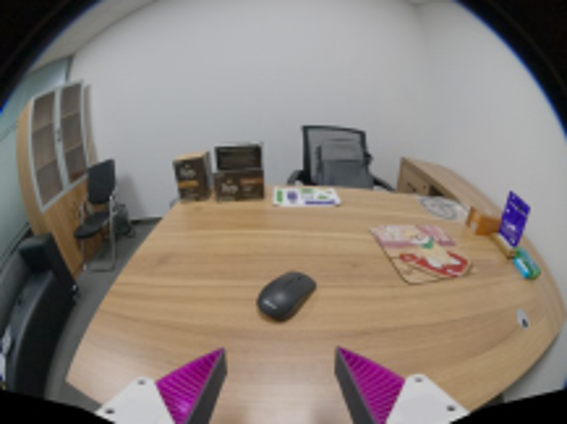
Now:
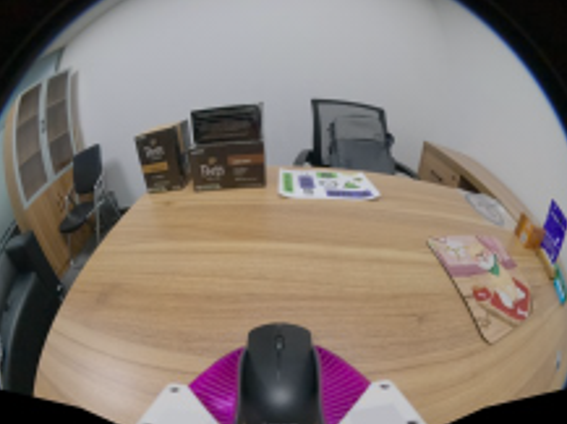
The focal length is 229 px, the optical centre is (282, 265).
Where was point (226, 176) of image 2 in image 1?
[238, 192]
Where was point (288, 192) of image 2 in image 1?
[279, 202]
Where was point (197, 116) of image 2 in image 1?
[219, 151]
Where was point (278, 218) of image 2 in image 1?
[272, 217]
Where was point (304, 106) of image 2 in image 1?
[296, 130]
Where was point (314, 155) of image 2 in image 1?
[305, 174]
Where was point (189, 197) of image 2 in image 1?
[213, 205]
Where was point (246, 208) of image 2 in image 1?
[252, 212]
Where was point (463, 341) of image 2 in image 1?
[386, 279]
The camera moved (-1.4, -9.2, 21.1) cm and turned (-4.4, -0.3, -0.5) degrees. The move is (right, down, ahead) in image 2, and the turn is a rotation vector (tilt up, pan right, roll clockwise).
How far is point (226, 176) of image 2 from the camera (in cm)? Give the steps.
Same point in image 1: (238, 192)
Lens distortion: too large to triangulate
Depth ≈ 41.3 cm
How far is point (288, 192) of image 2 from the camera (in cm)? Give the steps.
Same point in image 1: (279, 202)
Lens distortion: small
Corrected for the turn = (279, 202) rotated by (4.4, 0.3, 0.5) degrees = (281, 183)
Parallax in y = 183 − 192 = -9 px, too small to triangulate
Depth ≈ 41.8 cm
